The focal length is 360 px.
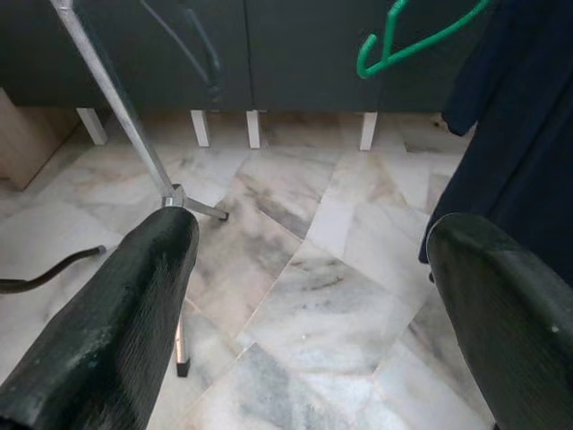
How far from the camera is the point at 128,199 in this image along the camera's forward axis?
1073 millimetres

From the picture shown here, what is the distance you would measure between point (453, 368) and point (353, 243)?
0.373m

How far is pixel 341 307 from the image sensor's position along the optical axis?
85.0 cm

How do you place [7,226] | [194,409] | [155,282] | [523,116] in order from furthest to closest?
[7,226] → [194,409] → [523,116] → [155,282]

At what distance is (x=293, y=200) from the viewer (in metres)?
1.076

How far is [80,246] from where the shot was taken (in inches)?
37.34

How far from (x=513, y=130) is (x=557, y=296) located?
50.9 centimetres

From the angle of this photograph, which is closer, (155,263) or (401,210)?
(155,263)

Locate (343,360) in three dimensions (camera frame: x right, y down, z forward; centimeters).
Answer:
(11.2, 30.7, 76.8)

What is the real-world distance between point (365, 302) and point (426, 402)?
0.785ft

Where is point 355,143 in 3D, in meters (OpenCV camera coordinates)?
(0.228, -0.256, 1.259)

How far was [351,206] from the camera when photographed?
41.75 inches

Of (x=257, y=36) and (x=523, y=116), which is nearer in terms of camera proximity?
(x=523, y=116)

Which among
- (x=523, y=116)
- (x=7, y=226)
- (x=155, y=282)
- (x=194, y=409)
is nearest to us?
(x=155, y=282)

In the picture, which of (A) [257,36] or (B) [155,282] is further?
(A) [257,36]

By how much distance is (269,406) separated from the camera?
0.707 metres

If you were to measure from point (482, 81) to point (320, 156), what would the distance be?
73.9cm

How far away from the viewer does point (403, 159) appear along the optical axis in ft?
3.953

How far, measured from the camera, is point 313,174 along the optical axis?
1.153 meters

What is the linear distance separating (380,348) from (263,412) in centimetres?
28.1

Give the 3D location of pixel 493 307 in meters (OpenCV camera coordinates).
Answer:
(0.041, 0.018, 0.072)

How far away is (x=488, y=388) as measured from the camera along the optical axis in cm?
7.5

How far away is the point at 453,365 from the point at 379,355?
156 millimetres
